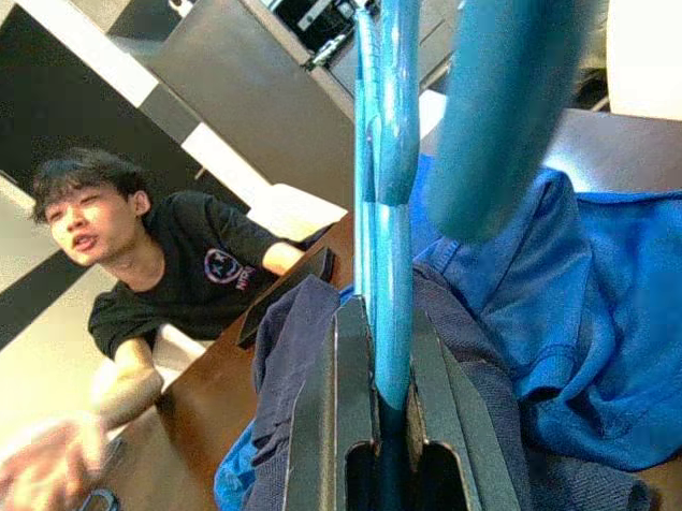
Operator: Tell me the distance from the camera to the spot at column 400, row 380. (Unit: millimeters)
Robot: Its depth is about 72 millimetres.
Operator: Which lies at a shorter distance from the camera: the spot at column 461, row 490 or the spot at column 154, row 249?
Robot: I'd say the spot at column 461, row 490.
Operator: What depth does the camera see the spot at column 556, row 322 at in millimeters?
Robot: That's 191 millimetres.
Operator: Find the depth of the spot at column 285, row 261. (Unit: millimeters)
Robot: That's 853 millimetres.
Operator: From the camera's point of view, is the spot at column 620, row 288 or the spot at column 569, row 465 farther away?
Robot: The spot at column 620, row 288.
Operator: how far is the spot at column 620, row 288 from the spot at column 285, row 261 in real life
(Unit: millimeters)
Robot: 703 millimetres
